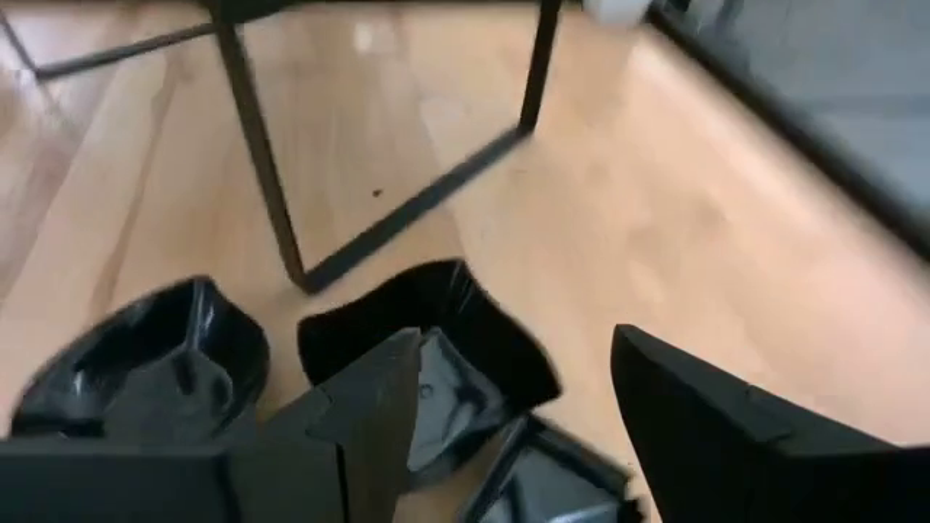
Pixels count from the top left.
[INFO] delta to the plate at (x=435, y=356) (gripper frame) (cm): left 2.5, down 5.8, forward 8.8
